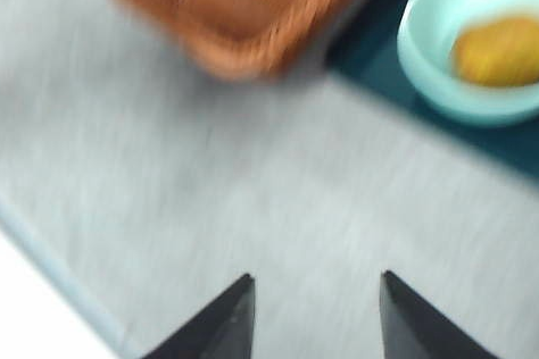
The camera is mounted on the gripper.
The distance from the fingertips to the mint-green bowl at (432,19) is 28 cm.
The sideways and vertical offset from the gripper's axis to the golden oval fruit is 12 cm right and 2 cm up.
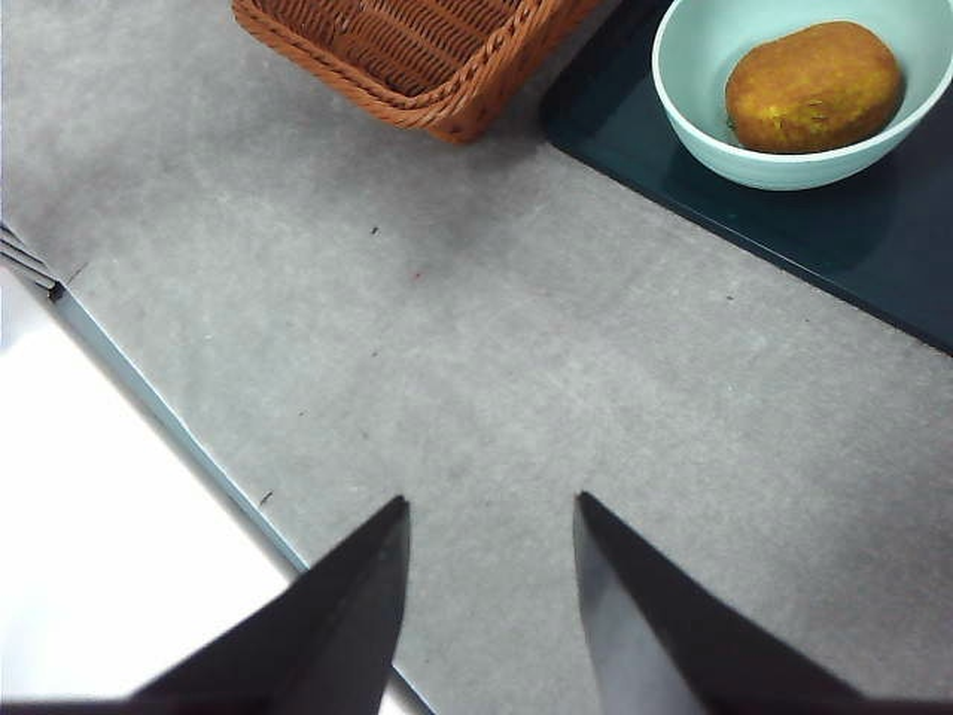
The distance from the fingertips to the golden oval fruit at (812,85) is 26 cm.
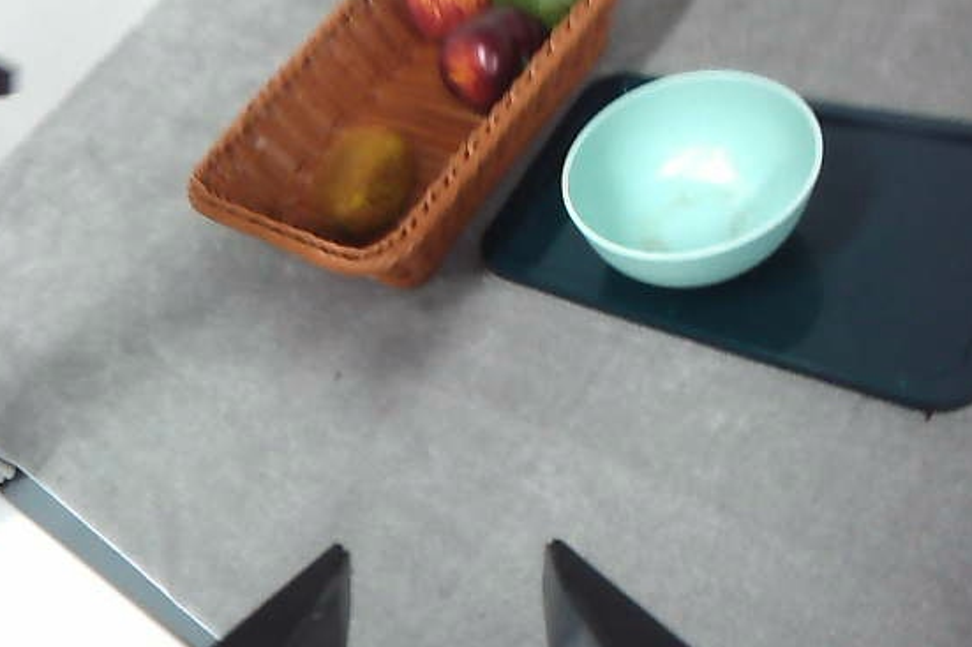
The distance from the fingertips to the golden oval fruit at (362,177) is 39 cm.
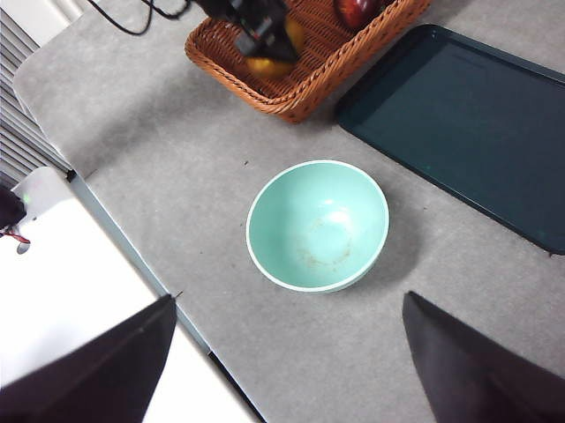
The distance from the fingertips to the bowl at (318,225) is 26 cm.
